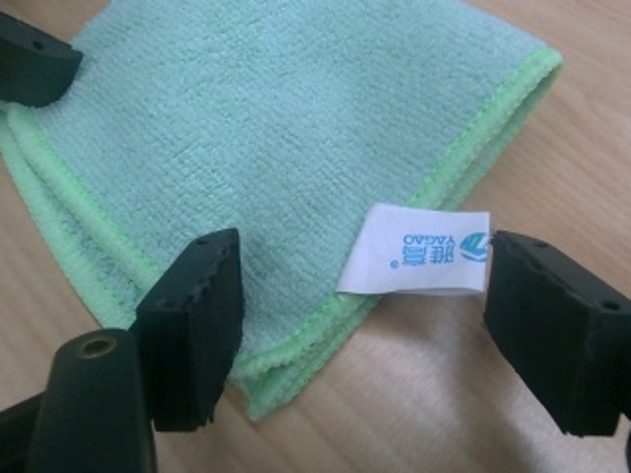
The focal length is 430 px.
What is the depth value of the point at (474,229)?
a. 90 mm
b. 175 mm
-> a.
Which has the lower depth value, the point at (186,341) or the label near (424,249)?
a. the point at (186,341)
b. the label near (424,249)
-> a.
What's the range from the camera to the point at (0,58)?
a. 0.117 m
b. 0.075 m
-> a.
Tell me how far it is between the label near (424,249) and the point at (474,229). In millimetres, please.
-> 11 mm.
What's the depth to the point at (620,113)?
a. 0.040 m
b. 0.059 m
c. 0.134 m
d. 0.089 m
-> c.
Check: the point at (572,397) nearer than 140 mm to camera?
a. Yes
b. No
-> a.
